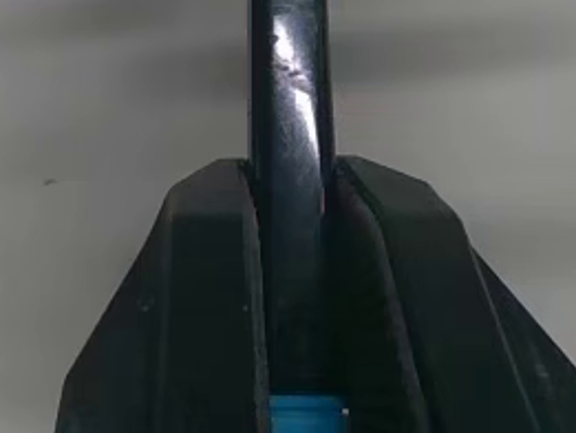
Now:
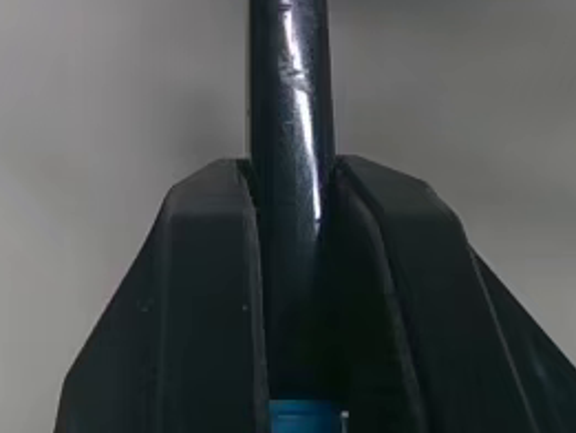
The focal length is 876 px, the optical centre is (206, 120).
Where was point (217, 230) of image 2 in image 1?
on the gripper
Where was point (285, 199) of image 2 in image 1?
on the gripper
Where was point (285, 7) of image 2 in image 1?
moved
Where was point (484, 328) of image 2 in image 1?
on the gripper
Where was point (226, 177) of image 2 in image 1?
on the gripper
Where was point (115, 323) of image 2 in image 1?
on the gripper
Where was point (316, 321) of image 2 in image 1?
on the gripper
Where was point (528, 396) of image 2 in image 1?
on the gripper
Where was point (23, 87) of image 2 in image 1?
out of view
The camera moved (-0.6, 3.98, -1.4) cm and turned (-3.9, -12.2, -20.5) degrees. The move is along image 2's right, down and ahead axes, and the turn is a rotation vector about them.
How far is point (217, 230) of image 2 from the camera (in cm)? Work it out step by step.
Same point in image 1: it moves with the camera, so can't triangulate
Depth ≈ 7.8 cm
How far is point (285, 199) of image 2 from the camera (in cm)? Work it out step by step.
Same point in image 1: it moves with the camera, so can't triangulate
Depth ≈ 9.2 cm
